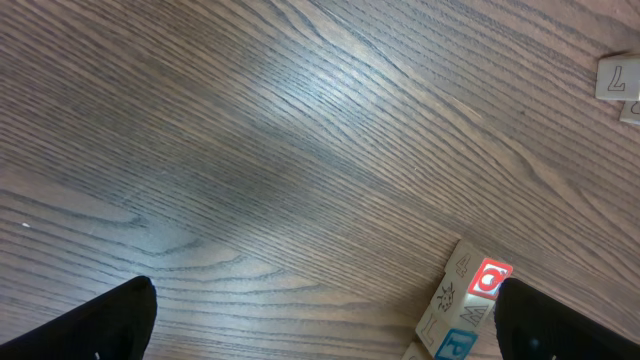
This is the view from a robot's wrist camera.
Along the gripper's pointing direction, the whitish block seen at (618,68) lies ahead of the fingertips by 17 cm.
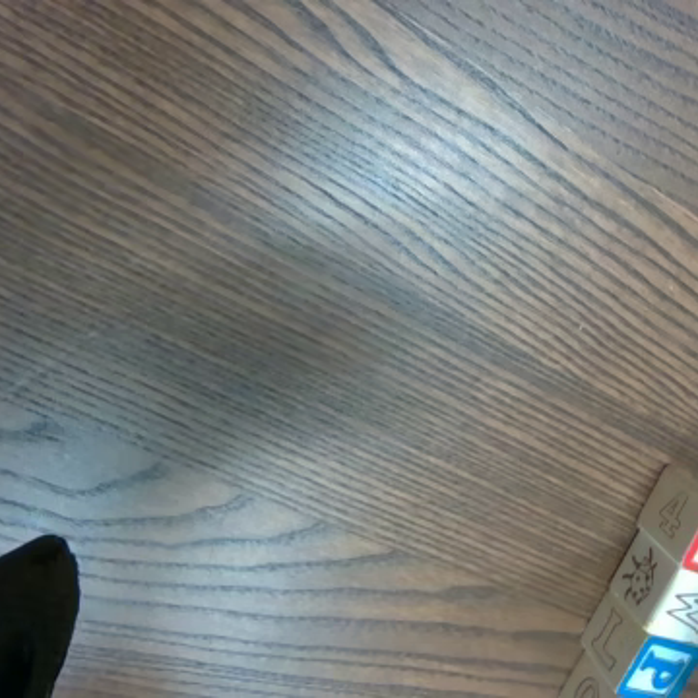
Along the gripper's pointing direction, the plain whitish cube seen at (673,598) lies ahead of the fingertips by 10 cm.
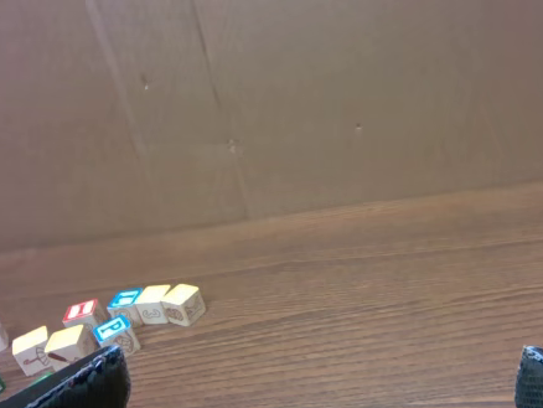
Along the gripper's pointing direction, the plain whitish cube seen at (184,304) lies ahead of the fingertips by 27 cm.
